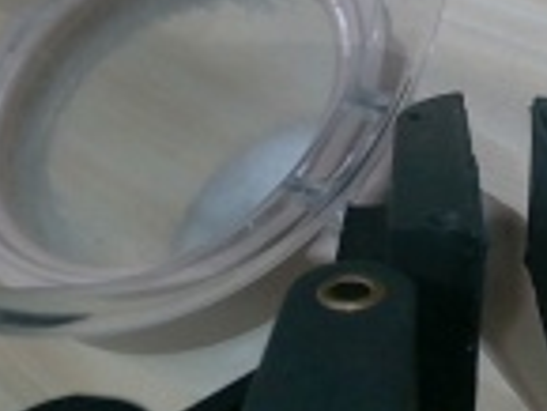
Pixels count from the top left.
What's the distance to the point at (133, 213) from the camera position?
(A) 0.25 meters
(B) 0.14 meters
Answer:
A
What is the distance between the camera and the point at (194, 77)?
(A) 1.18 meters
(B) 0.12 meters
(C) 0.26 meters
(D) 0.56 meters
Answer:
C
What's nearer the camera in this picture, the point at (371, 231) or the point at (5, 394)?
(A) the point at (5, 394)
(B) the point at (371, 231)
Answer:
B
